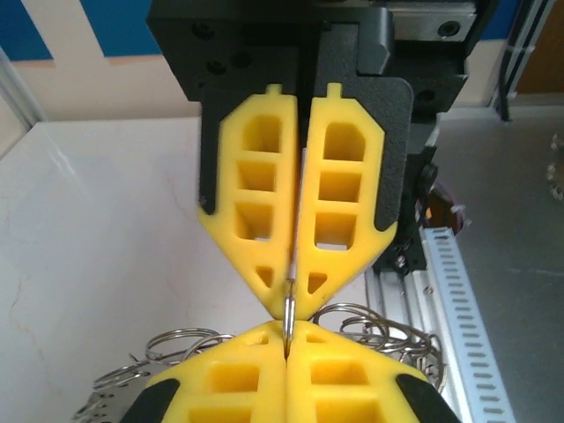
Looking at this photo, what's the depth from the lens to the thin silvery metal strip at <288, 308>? About 0.088 metres from the camera.
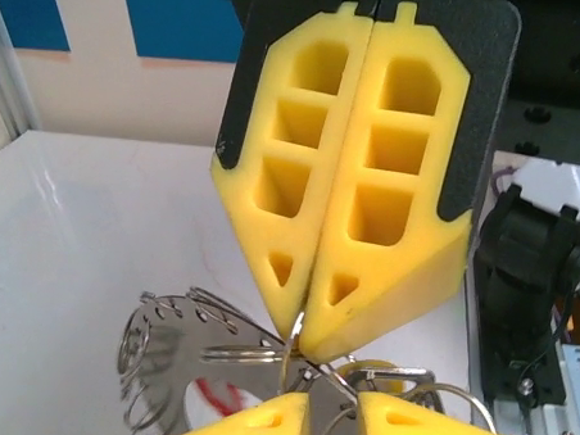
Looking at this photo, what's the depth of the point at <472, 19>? About 0.087 metres from the camera.
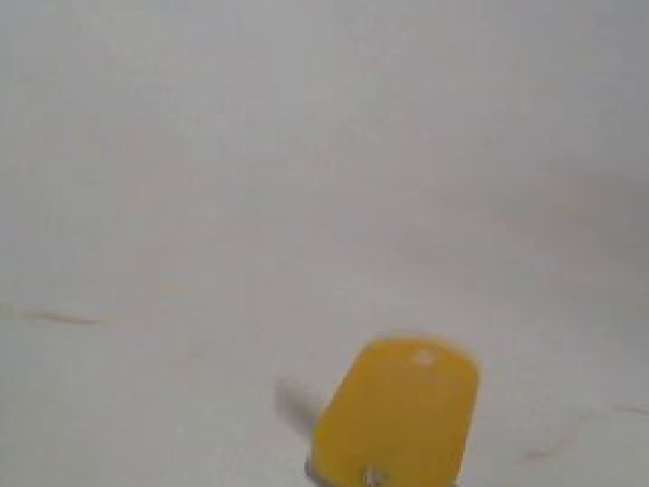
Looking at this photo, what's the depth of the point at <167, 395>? About 0.235 metres from the camera.
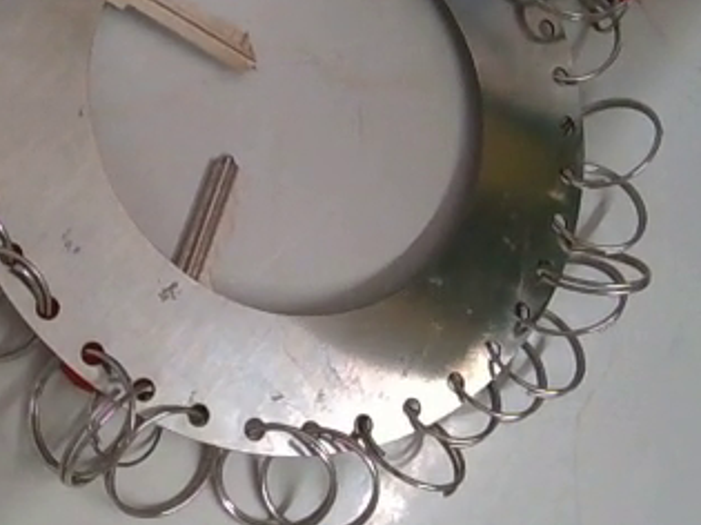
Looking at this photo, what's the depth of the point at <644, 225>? About 0.219 metres from the camera.
